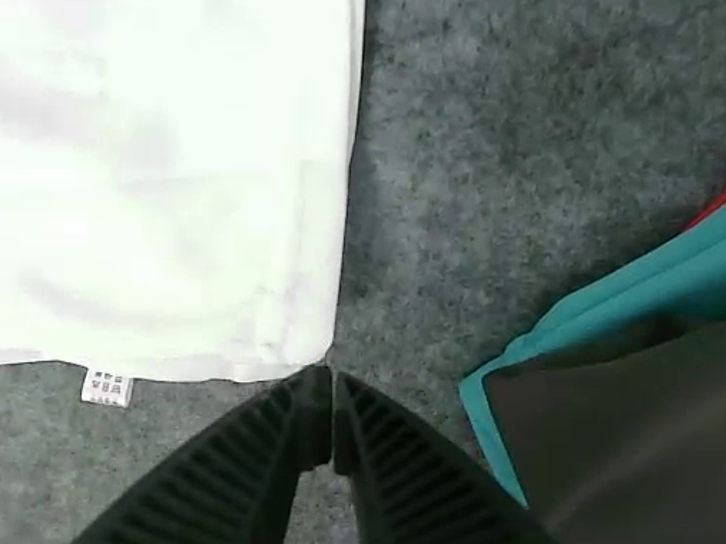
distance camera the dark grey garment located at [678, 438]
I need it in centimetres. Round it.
roughly 15 cm
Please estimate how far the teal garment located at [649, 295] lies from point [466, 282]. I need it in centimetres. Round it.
roughly 5 cm
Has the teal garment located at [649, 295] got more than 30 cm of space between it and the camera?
nope
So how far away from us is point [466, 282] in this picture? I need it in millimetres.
roughly 195 mm
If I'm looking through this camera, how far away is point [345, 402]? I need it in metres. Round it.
roughly 0.12 m
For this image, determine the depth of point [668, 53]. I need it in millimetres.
roughly 174 mm
